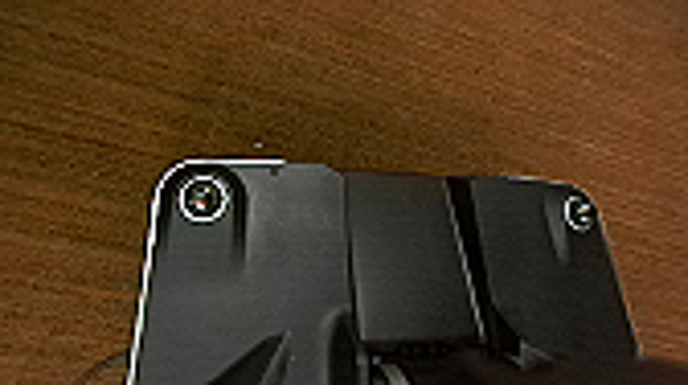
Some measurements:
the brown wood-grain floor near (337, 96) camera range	814 millimeters
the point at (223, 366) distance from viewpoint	390 millimeters
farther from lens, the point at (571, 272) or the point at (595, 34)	the point at (595, 34)
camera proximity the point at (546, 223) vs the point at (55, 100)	the point at (546, 223)
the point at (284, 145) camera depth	760 millimeters
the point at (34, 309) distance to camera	598 millimeters
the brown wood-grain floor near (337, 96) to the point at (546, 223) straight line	483 millimeters
